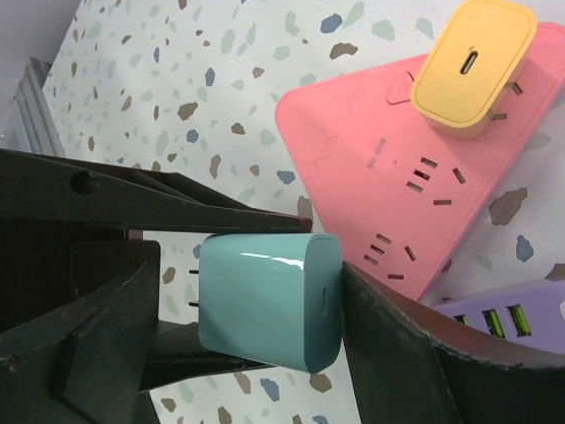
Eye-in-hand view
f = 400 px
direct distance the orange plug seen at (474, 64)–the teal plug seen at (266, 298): 10.7 cm.
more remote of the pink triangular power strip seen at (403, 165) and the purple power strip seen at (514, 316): The pink triangular power strip.
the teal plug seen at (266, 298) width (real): 4.9 cm.
